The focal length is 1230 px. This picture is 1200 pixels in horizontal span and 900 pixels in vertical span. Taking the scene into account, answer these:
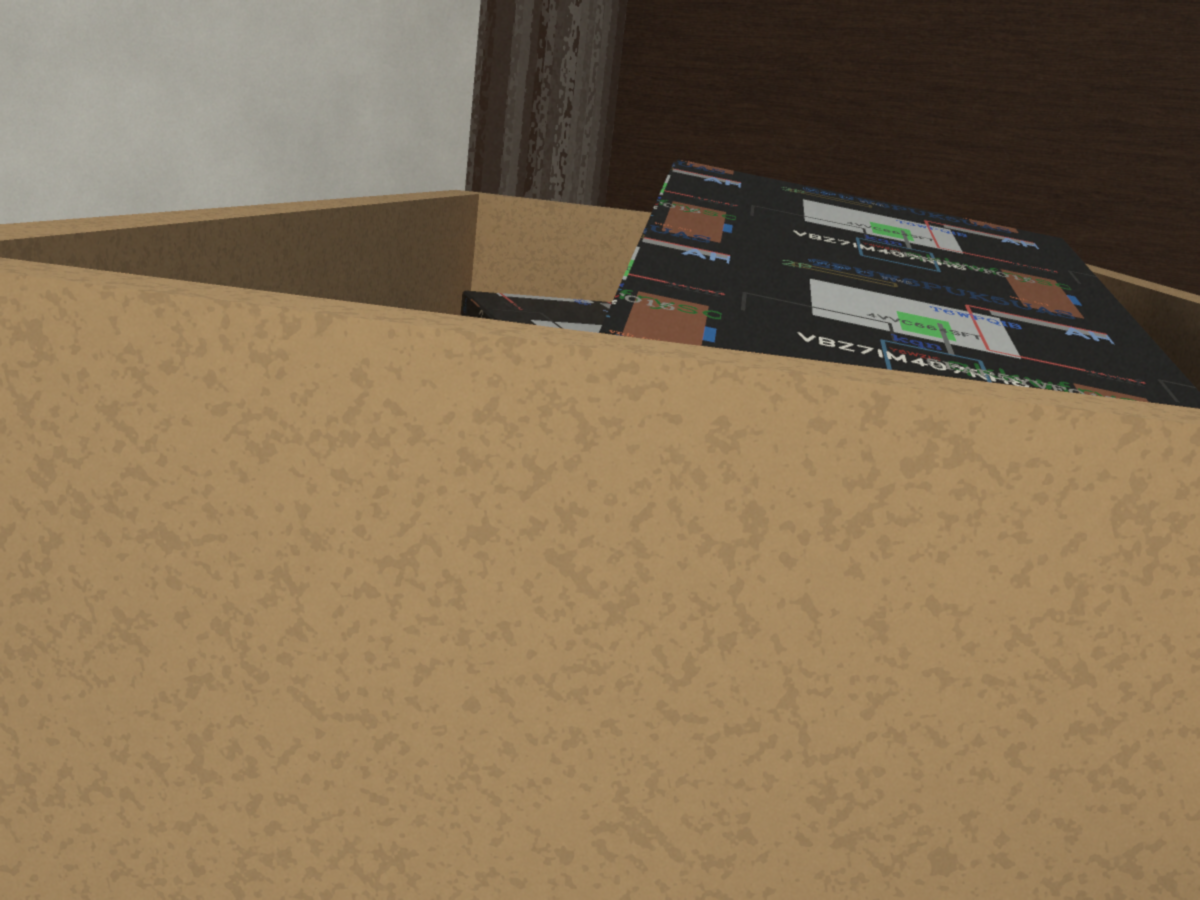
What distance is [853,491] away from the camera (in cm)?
14.4

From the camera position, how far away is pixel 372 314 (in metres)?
0.151

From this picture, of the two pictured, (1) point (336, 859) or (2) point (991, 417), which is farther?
(1) point (336, 859)

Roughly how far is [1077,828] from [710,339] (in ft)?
0.389

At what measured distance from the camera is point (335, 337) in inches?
5.80

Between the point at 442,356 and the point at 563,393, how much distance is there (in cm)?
1.5

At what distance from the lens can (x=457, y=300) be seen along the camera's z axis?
0.494m

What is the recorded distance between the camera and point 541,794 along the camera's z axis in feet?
0.517

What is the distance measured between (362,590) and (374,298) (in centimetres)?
23.5

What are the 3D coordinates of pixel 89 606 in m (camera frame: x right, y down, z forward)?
(-0.066, 0.020, 0.159)

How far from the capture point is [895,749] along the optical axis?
15.1 centimetres

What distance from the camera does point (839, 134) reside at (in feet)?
11.449

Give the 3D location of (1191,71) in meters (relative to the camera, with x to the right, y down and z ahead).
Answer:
(1.448, -0.926, 3.020)

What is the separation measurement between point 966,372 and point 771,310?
43mm

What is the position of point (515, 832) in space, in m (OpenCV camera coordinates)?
(-0.011, 0.049, 0.159)

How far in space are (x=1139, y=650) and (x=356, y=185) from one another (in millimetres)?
597

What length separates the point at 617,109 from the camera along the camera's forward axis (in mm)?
3836

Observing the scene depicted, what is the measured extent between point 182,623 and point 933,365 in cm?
15.8

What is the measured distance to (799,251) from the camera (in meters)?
0.318
